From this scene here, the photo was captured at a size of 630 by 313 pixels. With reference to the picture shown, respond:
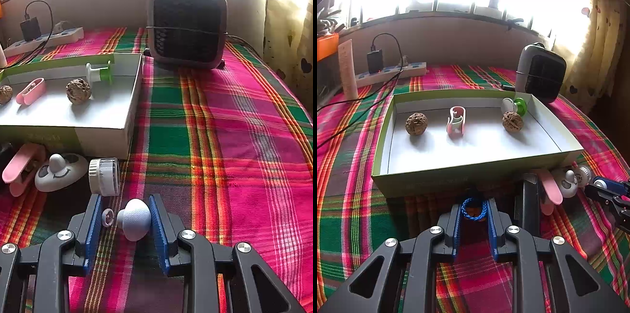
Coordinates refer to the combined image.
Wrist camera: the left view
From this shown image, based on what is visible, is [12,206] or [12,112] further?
[12,112]

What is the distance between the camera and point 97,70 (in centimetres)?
20.4

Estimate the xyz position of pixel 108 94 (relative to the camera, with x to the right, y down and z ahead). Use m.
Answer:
(-0.056, -0.074, 0.212)

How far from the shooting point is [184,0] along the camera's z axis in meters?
0.187

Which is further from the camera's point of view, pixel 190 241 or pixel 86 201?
pixel 86 201

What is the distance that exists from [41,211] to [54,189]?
2.7 centimetres

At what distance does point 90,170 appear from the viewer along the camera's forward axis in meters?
0.118

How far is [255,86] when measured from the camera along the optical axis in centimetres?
25.6

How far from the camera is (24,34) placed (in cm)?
34.6

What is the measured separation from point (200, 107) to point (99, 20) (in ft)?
1.609

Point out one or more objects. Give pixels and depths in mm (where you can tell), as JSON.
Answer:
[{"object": "pink clip", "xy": [22, 167], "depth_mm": 117}, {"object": "small ring", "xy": [107, 217]}, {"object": "small heater", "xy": [186, 26], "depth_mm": 213}, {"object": "white ribbed cap", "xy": [105, 176], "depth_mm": 117}]

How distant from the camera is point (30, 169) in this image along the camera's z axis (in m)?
0.129

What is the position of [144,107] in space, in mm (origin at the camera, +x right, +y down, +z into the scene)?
(-13, -54, 202)

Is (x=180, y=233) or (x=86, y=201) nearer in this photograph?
(x=180, y=233)

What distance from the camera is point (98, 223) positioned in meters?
0.095

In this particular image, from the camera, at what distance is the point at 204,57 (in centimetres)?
24.2

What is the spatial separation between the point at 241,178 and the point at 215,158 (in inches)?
1.16

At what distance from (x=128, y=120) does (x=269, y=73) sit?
12.91 inches
